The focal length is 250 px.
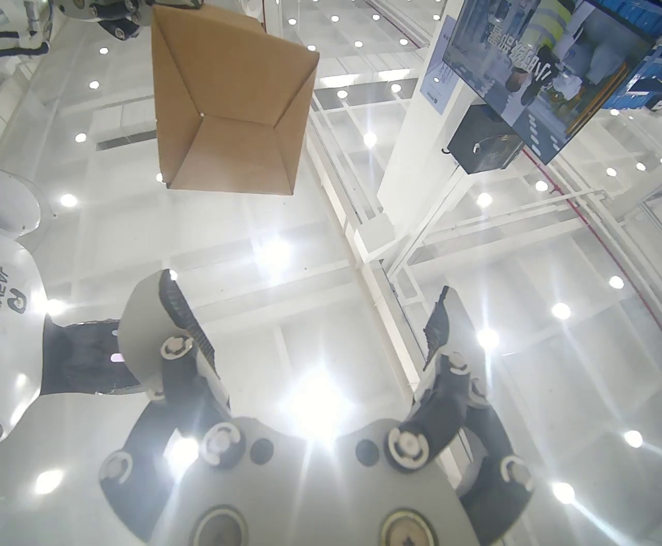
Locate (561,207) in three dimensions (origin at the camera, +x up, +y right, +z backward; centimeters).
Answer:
(171.9, 596.0, -561.9)

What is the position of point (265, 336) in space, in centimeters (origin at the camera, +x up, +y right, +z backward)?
(-109.7, -96.1, -463.8)

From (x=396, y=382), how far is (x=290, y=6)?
9.48m

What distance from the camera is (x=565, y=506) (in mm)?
3236

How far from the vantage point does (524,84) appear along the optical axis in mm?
1578

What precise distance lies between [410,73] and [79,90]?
8297 millimetres

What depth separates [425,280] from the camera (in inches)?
217.50

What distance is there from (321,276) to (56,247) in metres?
5.27

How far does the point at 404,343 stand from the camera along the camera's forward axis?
488.7cm

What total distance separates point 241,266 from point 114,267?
2.38 meters

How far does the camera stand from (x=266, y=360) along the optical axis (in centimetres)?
447.0

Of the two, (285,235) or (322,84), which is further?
(322,84)

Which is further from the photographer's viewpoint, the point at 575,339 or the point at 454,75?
the point at 575,339

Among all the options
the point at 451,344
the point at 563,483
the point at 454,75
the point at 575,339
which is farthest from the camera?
the point at 575,339

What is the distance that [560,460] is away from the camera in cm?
363.6

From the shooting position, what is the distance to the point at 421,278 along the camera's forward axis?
18.132 ft

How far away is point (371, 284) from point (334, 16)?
7.57 meters

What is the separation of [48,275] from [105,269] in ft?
3.47

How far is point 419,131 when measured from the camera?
3378 millimetres

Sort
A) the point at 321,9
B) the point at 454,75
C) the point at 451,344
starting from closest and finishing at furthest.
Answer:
the point at 451,344, the point at 454,75, the point at 321,9

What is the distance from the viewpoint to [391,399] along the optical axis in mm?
4753

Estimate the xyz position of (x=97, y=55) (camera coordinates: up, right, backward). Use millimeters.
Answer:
(5901, -5806, -5792)

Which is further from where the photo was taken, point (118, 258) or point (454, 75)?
point (118, 258)
